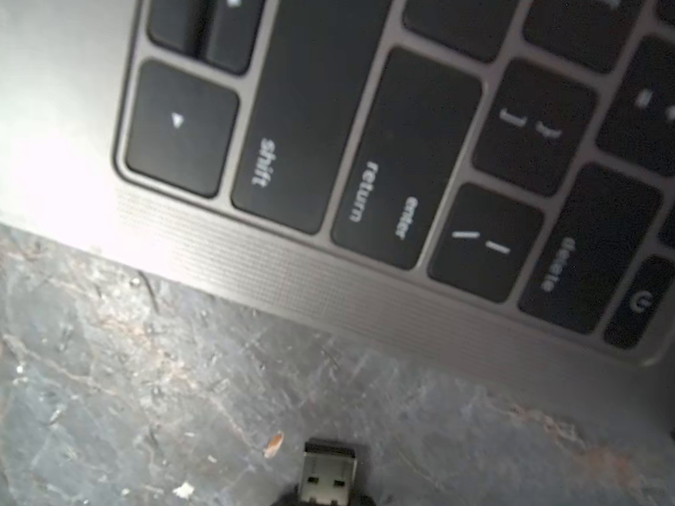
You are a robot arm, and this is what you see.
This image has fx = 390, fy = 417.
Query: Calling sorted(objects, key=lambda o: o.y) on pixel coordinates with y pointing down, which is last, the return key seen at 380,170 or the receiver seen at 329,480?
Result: The receiver.
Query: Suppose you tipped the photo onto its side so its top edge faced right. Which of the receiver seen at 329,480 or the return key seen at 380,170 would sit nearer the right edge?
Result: The return key.
